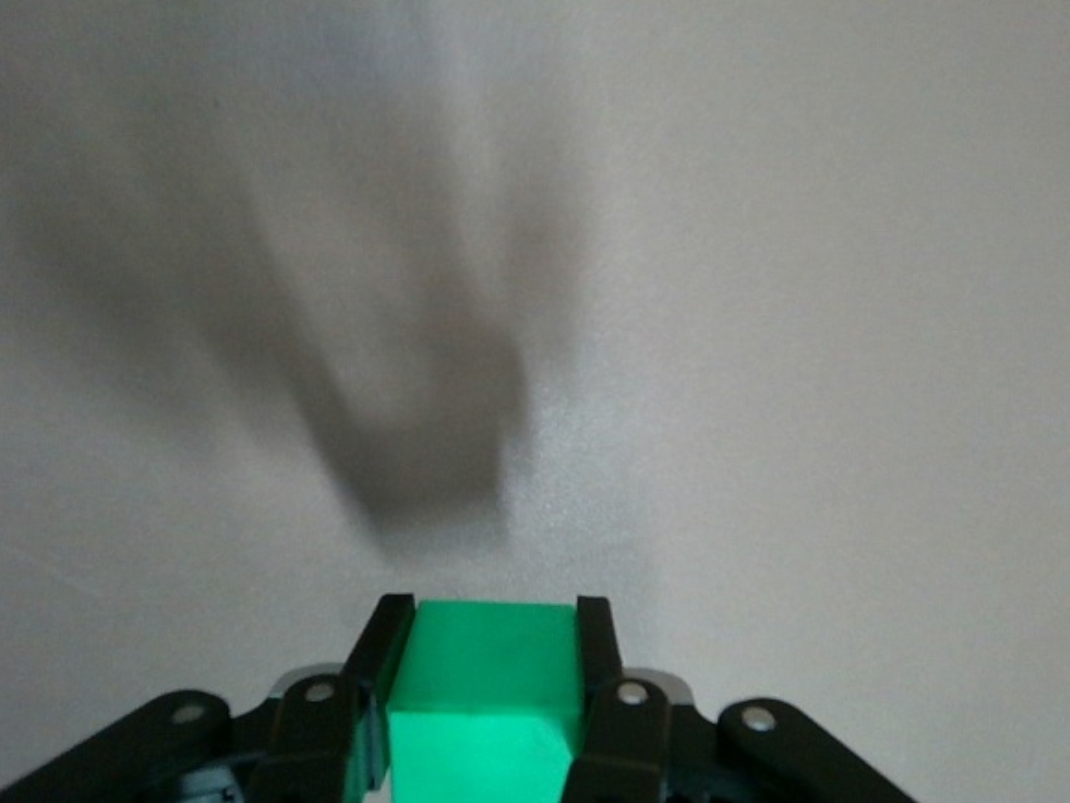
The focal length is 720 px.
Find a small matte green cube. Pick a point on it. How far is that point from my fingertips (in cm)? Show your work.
Where the fingertips would meet: pixel (493, 667), depth ≈ 16.4 cm
Small matte green cube: pixel (486, 698), depth ≈ 11.8 cm
Ahead = object depth - fingertip depth = 11.8 - 16.4 = -4.6 cm
Right of the fingertips ≈ 0.2 cm
Down from the fingertips ≈ -1.2 cm
Straight-line distance = sqrt(ahead^2 + right^2 + down^2) = sqrt((-4.6)^2 + 0.2^2 + (-1.2)^2) = 4.8 cm
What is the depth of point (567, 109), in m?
0.161
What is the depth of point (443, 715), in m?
0.115
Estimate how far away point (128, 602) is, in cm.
19.6
